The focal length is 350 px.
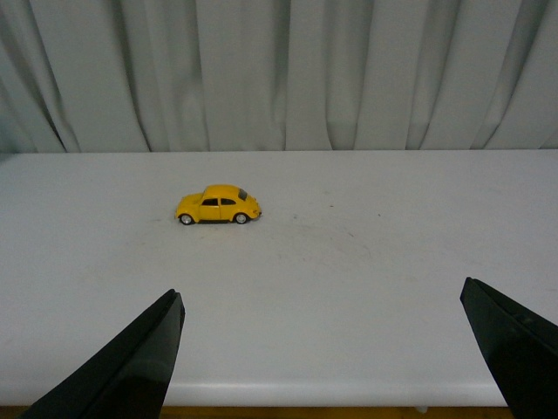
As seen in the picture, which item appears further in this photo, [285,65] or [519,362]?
[285,65]

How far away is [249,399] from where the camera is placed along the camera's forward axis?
293 millimetres

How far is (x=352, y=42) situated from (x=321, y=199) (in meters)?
0.266

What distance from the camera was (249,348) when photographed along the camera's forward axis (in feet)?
1.072

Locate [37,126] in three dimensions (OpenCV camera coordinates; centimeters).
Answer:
(-47.4, -17.2, 67.4)

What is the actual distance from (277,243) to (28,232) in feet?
1.192

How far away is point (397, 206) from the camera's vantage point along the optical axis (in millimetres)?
546

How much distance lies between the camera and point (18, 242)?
477 mm

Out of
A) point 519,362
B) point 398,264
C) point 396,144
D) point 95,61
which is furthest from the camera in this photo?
point 396,144

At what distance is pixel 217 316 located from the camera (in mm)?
359

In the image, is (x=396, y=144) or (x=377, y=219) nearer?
(x=377, y=219)

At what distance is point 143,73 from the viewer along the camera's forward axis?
602 mm

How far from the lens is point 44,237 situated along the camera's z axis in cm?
48.3

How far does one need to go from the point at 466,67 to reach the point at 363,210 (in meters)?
0.312

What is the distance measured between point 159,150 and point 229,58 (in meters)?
0.249

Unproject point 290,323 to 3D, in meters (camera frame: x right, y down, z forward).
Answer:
(0.011, 0.111, 0.351)

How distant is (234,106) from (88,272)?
36.6 cm

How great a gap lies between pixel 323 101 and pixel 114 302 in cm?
45.5

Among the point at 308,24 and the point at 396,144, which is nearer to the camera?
the point at 308,24

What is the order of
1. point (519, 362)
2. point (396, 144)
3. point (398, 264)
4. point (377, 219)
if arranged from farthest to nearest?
1. point (396, 144)
2. point (377, 219)
3. point (398, 264)
4. point (519, 362)

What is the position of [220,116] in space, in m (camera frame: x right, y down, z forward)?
(-0.109, -0.179, 0.638)

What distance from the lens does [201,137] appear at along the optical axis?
0.689 metres

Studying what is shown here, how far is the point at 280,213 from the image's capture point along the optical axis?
52.7 cm
